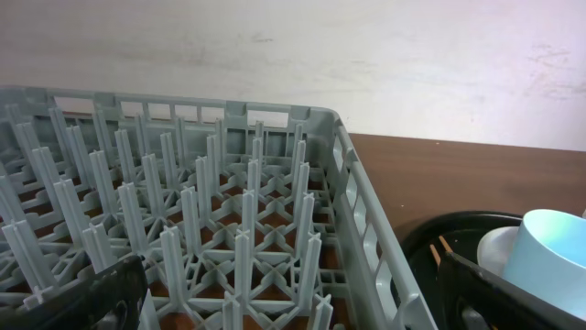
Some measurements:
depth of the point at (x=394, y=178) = 488 millimetres
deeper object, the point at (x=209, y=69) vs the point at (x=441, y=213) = The point at (x=209, y=69)
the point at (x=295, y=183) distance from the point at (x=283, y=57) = 283 millimetres
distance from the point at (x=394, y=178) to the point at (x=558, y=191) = 287 millimetres
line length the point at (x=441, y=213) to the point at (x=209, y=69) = 475 millimetres
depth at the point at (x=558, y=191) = 501 millimetres
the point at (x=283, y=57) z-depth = 562 millimetres
